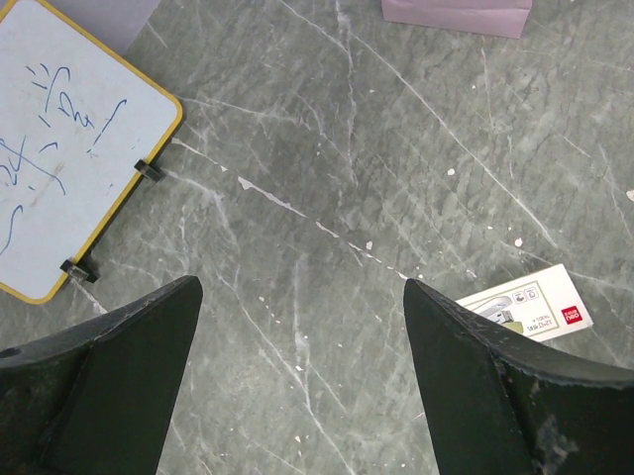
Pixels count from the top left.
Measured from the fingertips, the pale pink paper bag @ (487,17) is 389 mm away.
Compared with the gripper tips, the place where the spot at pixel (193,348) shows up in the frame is lower.
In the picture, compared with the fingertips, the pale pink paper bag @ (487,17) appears higher.
